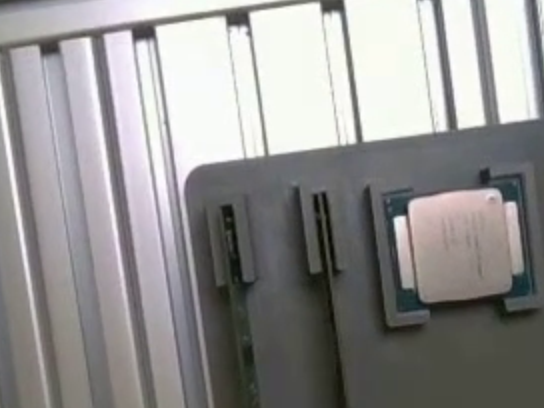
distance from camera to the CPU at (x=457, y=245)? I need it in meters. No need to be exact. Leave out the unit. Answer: 0.31
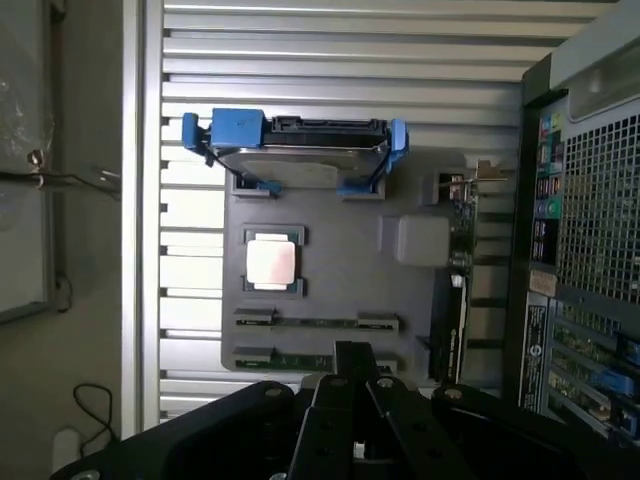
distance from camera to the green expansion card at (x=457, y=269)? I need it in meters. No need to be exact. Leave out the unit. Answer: 0.29
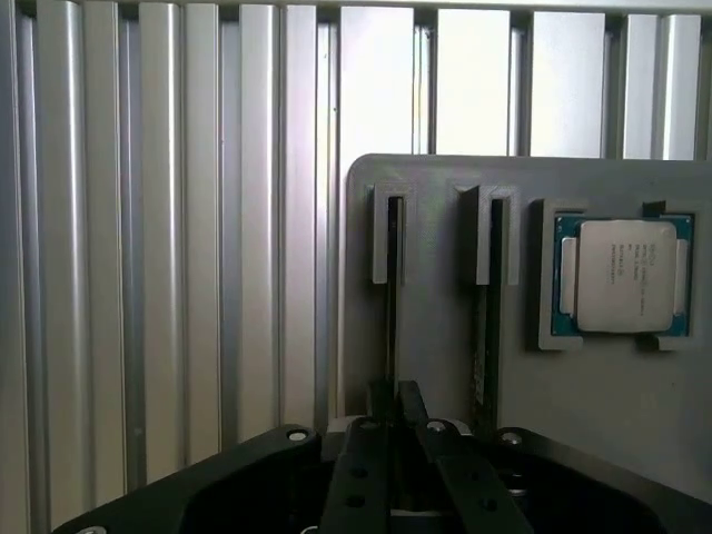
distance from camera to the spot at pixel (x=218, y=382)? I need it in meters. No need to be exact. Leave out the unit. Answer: 0.18
